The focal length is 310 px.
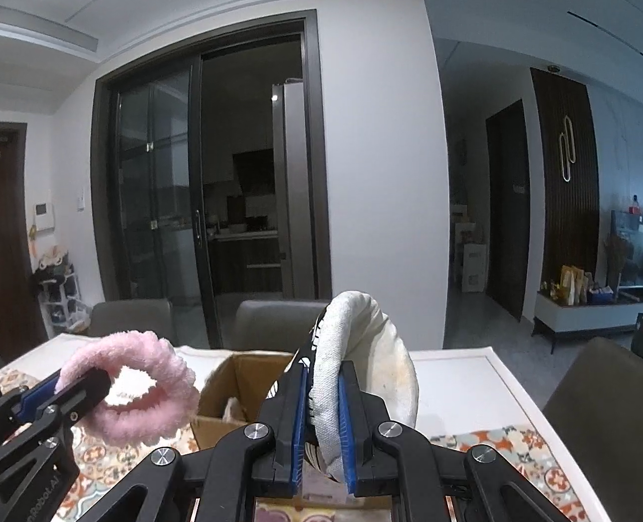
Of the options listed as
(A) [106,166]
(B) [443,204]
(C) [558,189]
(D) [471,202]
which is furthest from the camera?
(D) [471,202]

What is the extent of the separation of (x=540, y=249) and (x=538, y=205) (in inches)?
14.35

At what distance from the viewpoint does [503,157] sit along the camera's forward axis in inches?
105.14

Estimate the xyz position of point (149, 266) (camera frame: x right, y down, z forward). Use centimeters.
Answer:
(-110.8, 1.6, 176.6)

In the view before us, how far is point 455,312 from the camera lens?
2799 millimetres

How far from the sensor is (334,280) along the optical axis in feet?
4.952

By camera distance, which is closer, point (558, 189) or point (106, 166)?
point (106, 166)

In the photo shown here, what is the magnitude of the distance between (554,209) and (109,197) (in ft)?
10.774

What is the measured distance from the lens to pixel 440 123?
130.2 centimetres

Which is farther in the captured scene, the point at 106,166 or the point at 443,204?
the point at 106,166

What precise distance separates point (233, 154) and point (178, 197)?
207.1 cm

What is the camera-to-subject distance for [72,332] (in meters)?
1.517

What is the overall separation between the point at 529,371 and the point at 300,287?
163.3cm

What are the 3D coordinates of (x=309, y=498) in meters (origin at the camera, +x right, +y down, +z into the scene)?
(-0.014, 0.273, 0.277)

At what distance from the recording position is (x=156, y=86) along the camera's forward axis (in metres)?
1.533

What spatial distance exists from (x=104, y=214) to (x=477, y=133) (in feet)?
12.605

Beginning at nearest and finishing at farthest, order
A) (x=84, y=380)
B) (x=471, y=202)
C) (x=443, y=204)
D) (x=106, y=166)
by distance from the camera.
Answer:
1. (x=84, y=380)
2. (x=443, y=204)
3. (x=106, y=166)
4. (x=471, y=202)

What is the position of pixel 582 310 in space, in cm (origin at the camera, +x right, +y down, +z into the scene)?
(193.0, 30.7, 164.3)

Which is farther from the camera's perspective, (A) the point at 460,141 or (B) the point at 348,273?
(A) the point at 460,141

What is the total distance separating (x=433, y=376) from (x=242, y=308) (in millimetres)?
506

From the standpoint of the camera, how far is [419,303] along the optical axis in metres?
1.475

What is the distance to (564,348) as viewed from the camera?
1.803 m

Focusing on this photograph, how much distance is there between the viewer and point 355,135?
1.368 meters
